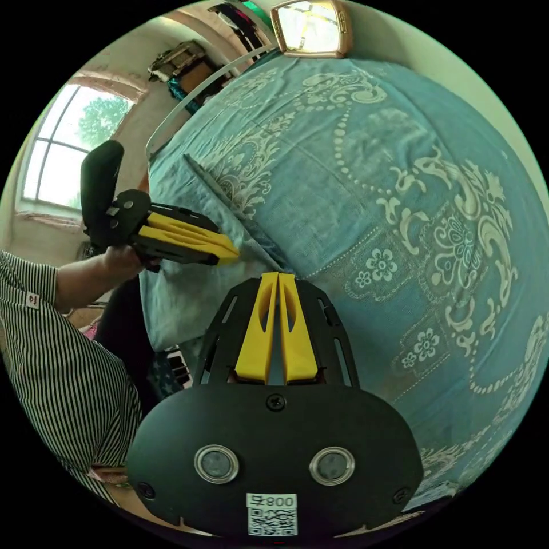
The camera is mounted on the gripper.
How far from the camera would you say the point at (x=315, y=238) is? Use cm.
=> 21.4 cm, roughly.
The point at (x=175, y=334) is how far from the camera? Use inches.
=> Around 10.6 in.
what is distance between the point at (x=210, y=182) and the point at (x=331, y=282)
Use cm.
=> Around 28.9 cm.
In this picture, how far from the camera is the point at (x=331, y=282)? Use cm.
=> That's 20.0 cm.
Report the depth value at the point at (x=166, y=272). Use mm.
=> Depth: 282 mm.
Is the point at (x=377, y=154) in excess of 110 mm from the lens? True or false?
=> True
